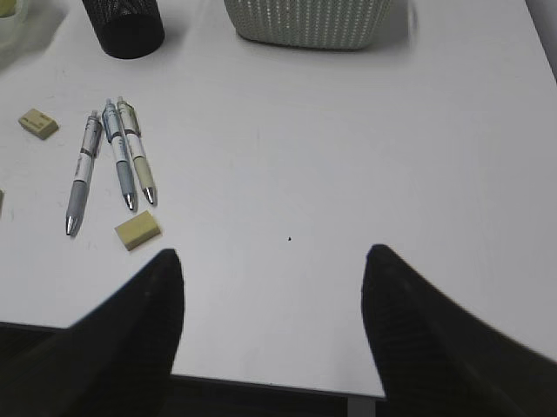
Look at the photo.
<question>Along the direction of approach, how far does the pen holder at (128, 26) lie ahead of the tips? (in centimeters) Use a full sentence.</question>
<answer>Projected onto the approach axis, the distance from the fingertips to the pen holder at (128, 26) comes to 38.6 cm.</answer>
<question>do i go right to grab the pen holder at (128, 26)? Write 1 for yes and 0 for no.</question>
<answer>0</answer>
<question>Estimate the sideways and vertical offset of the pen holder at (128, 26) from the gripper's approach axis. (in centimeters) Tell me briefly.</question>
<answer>Move 14.7 cm left and 4.6 cm up.</answer>
